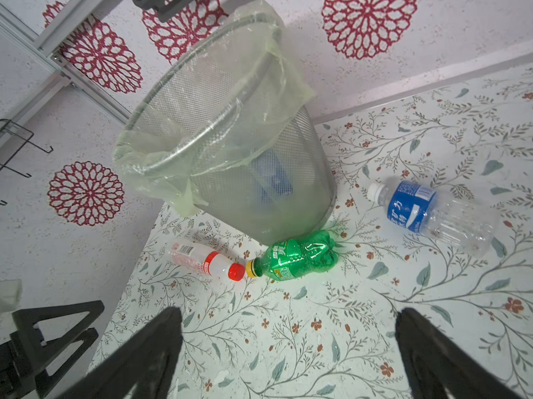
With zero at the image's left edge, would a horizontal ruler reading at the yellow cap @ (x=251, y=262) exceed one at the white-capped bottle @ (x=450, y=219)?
no
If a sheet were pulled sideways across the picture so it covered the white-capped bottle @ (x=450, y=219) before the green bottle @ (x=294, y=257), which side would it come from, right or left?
right
